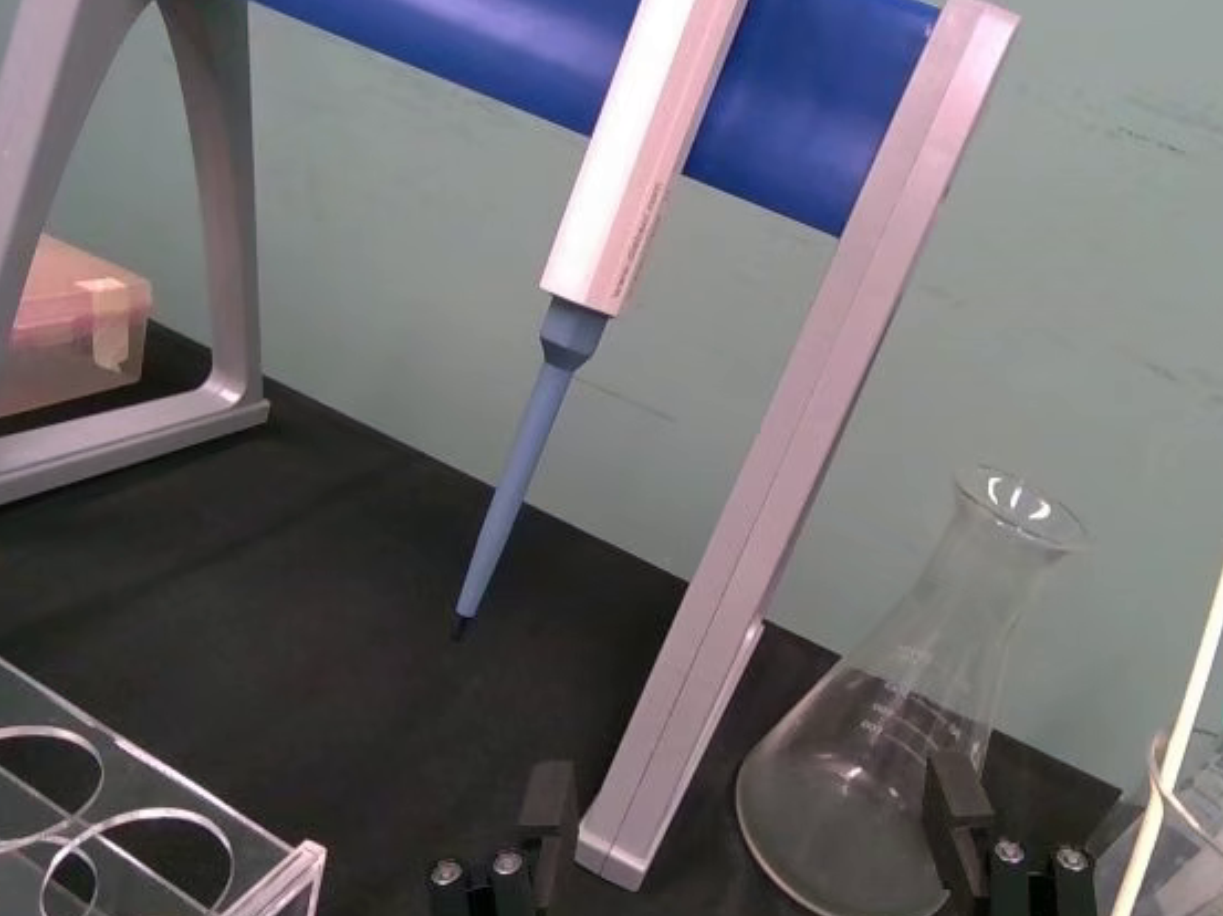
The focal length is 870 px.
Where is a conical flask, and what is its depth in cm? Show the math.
Pixel: (914, 715)
Edge pixels: (814, 915), (974, 477)
Apparent span = sqrt((974 - 814)**2 + (915 - 477)**2) = 466 px
True span ~ 15.3 cm
Distance = focal length * true span / apparent span = 870 * 15.3 / 466 = 28.6 cm
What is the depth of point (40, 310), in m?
0.38
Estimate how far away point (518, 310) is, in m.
0.73
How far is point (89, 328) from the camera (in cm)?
40.0
